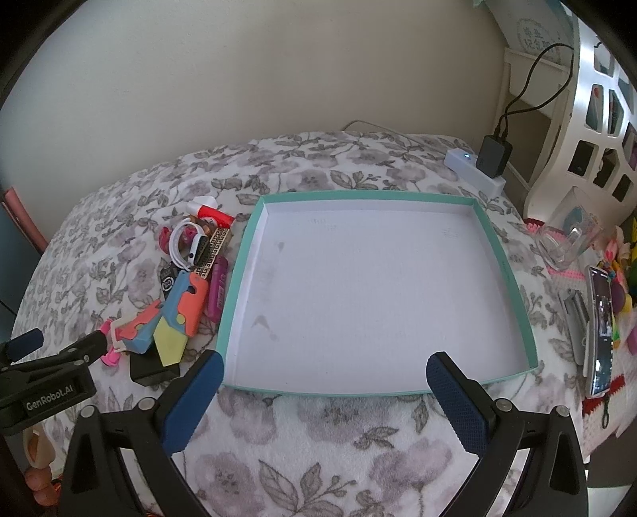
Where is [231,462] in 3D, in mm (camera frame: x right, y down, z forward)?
(-80, 161, 161)

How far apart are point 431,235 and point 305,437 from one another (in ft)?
0.855

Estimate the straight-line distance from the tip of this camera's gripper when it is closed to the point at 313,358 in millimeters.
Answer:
90

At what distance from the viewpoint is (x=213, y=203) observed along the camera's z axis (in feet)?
1.077

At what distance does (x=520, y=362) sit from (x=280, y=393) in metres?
0.237

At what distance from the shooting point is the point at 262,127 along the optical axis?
486mm

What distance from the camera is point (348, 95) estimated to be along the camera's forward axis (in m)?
0.425

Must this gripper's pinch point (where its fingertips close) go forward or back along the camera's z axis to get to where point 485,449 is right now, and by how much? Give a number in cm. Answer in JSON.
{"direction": "back", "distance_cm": 7.9}

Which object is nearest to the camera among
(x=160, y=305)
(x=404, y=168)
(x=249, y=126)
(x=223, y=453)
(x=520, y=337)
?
(x=223, y=453)

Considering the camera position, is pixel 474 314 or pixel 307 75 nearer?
pixel 474 314

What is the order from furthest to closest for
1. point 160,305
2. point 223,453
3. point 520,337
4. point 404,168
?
point 404,168, point 160,305, point 520,337, point 223,453

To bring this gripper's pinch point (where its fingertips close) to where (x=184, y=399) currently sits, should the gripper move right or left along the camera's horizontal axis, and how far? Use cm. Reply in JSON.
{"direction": "left", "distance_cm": 4.9}

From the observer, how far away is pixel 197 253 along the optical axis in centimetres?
26.1

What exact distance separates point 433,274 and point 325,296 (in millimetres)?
120

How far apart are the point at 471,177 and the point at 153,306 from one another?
49.9 cm

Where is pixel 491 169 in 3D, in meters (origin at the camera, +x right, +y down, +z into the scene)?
(0.272, -0.179, 0.295)

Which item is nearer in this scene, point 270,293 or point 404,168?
point 270,293

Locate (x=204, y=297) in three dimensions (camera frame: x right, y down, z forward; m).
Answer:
(-0.129, 0.019, 0.246)

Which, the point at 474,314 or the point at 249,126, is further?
the point at 249,126

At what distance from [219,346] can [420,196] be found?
289 millimetres

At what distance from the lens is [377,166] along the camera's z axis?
374 millimetres

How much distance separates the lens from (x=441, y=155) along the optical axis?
39.7cm

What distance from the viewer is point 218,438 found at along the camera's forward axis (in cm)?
17.4

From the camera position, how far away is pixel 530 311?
21.0cm

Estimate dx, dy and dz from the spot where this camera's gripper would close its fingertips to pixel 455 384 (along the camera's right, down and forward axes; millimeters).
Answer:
(49, 2, -53)

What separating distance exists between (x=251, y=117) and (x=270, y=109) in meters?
0.050

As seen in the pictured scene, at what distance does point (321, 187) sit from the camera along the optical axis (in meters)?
0.350
